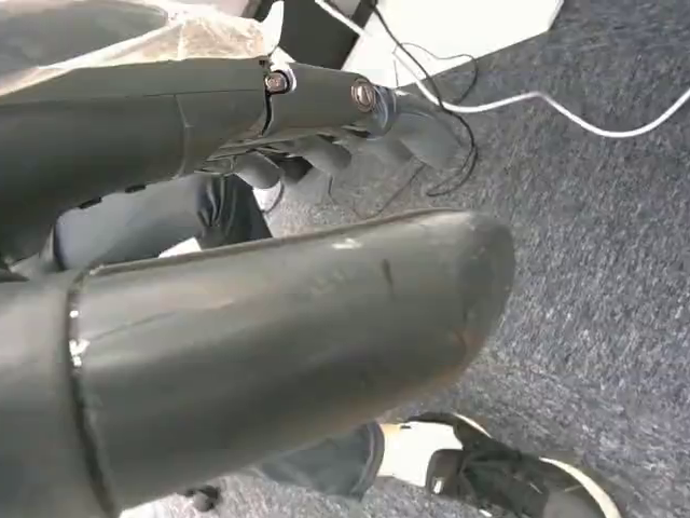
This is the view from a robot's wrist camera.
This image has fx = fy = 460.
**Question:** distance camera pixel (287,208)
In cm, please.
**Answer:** 131.0 centimeters

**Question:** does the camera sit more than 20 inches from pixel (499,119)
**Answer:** yes

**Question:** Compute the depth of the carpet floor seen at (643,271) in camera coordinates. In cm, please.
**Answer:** 58.5 centimeters

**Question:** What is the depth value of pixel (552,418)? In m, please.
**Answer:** 0.589 meters

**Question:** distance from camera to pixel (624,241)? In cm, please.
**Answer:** 61.5 centimeters

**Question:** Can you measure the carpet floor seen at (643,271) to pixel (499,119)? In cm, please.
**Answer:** 39.8 centimeters

